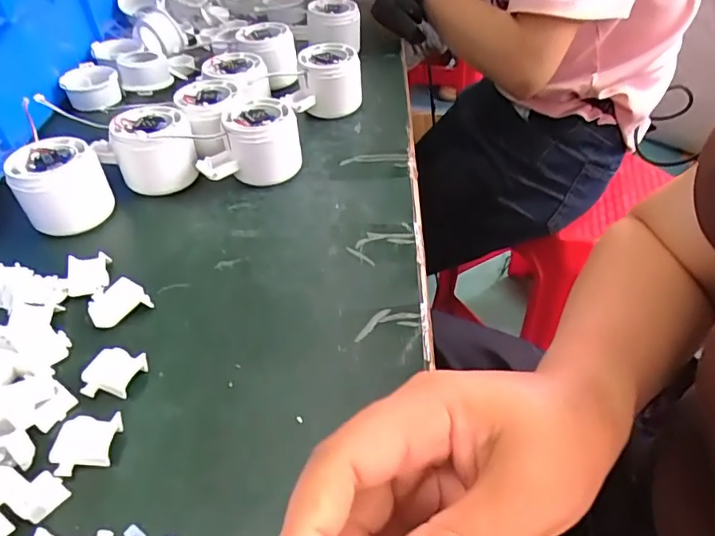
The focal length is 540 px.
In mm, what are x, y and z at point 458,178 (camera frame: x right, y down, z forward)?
(157, -139, 829)

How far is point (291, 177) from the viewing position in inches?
17.64

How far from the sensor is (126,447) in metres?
0.279

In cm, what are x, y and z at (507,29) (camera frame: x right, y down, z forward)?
(16.4, -26.2, 58.6)

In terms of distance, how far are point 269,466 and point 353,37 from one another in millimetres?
519

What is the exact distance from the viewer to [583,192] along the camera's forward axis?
0.805 m

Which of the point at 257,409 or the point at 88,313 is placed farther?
the point at 88,313

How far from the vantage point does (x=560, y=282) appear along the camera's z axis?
852 millimetres

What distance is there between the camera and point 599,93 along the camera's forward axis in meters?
0.677

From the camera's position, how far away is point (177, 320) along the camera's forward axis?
0.341 metres

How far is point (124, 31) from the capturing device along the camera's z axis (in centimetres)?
64.8

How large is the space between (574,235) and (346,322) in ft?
2.025

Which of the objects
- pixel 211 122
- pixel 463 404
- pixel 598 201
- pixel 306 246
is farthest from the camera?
pixel 598 201

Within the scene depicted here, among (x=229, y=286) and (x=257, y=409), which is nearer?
(x=257, y=409)

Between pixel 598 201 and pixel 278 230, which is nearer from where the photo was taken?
pixel 278 230

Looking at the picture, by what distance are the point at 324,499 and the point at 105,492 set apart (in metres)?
0.160

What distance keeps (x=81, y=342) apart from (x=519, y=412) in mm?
263

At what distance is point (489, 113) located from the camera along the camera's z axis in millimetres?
813

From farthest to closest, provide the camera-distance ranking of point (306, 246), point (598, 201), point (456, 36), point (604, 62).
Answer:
point (598, 201)
point (604, 62)
point (456, 36)
point (306, 246)

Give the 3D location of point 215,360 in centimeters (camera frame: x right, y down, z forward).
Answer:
(-8.1, 5.3, 31.5)

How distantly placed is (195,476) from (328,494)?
0.448ft

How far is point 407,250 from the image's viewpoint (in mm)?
374

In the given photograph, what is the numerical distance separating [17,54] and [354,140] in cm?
30.9
